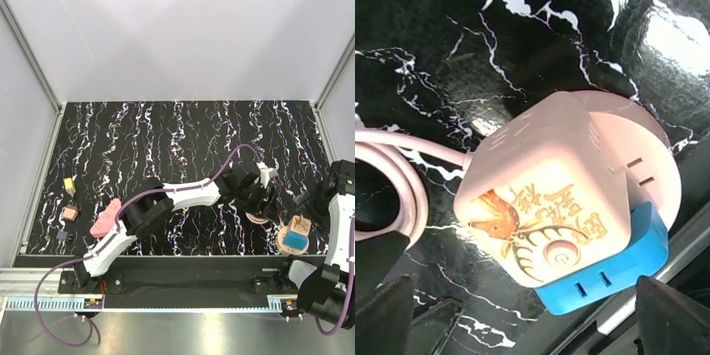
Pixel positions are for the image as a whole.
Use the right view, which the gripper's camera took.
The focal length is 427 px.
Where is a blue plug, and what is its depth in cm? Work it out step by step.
Location: (606, 265)
Edge pixels: (555, 314), (663, 224)
Size in pixels = √((663 − 555)² + (314 − 224)²) = 141 px
Real size ≈ 6.5 cm
Distance = focal length × real size ÷ size in pixels = 427 × 6.5 ÷ 141 = 19.7 cm
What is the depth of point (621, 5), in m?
0.20
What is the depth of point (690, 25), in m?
0.20
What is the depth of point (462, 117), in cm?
23.8
